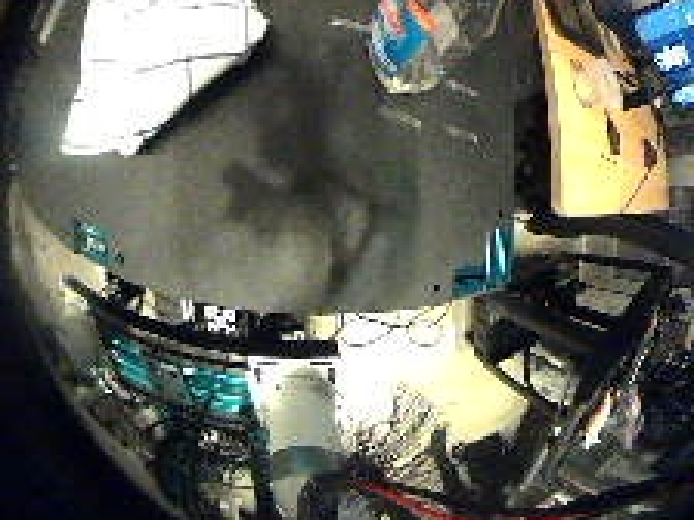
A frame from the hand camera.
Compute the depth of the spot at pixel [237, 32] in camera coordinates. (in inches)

5.6 inches

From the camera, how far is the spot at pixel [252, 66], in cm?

18.9 centimetres

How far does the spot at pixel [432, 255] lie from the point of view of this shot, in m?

0.262 metres

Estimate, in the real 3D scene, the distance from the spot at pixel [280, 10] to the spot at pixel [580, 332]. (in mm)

1028 millimetres

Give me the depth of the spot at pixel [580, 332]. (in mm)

511 millimetres

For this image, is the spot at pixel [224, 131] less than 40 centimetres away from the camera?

Yep

